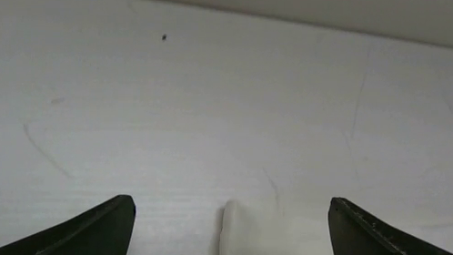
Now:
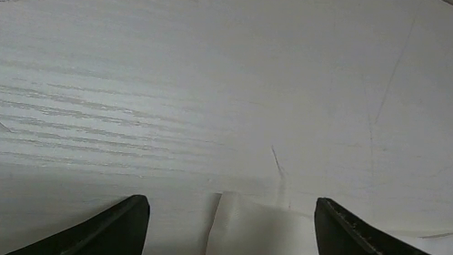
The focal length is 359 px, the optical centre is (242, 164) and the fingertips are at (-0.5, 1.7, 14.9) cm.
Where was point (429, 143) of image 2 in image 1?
[408, 150]
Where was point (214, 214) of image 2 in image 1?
[221, 224]
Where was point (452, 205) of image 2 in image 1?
[446, 199]
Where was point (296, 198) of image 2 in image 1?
[291, 205]
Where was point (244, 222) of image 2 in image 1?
[249, 227]
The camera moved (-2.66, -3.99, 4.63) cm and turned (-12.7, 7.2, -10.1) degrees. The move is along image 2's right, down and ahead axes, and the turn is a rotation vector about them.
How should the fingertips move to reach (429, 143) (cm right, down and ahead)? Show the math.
Match in image 1: (408, 150)
Lens distortion: small
With the camera's turn undone = (408, 150) rotated by (12.7, -7.2, 10.1) degrees = (366, 97)
Parallax in x = 366 − 429 = -63 px
Pixels from centre = 366 − 242 = 124 px
Depth = (focal length × move right − pixels from centre × move ahead) / parallax = (359 × (-2.66) − 124 × 4.63) / (-63) = (-954.94 − 574.12) / (-63) = -1529.06 / (-63) = 24.3 cm
Right of the camera ≈ 12.8 cm
Down from the camera ≈ -1.5 cm
Offset = (right, down, depth) − fingertips = (12.8, -1.5, 24.3) − (-0.5, 1.7, 14.9) = (13.3, -3.2, 9.4) cm
Between the fingers? no
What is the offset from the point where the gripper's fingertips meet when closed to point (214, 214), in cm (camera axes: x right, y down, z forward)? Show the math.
Match in image 1: (221, 224)
Lens distortion: small
With the camera's turn undone = (221, 224) rotated by (12.7, -7.2, 10.1) degrees = (172, 136)
Parallax in y = 136 − 214 = -78 px
Pixels from centre = 136 − 164 = -28 px
Depth = (focal length × move down − pixels from centre × move ahead) / parallax = (359 × (-3.99) − (-28) × 4.63) / (-78) = (-1432.41 − (-129.64)) / (-78) = -1302.77 / (-78) = 16.7 cm
Right of the camera = (x − centre x) × depth / focal length = (214 − 242) × 16.7 / 359 = -1.3 cm
Down from the camera = (y − centre y) × depth / focal length = (214 − 164) × 16.7 / 359 = 2.3 cm
Offset = (right, down, depth) − fingertips = (-1.3, 2.3, 16.7) − (-0.5, 1.7, 14.9) = (-0.8, 0.6, 1.8) cm
Between the fingers? maybe
